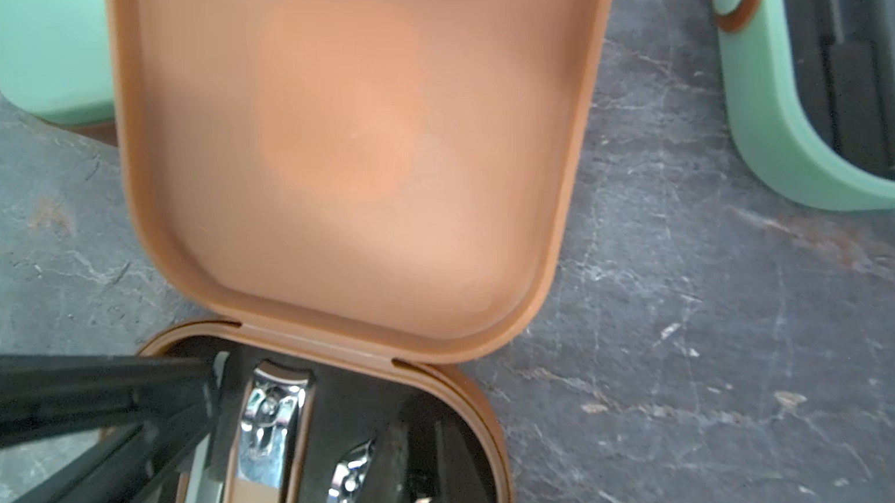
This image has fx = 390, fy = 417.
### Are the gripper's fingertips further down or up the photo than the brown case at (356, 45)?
down

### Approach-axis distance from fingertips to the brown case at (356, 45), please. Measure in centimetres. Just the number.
3.1

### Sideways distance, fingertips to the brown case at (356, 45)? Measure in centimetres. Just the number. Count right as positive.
-1.5

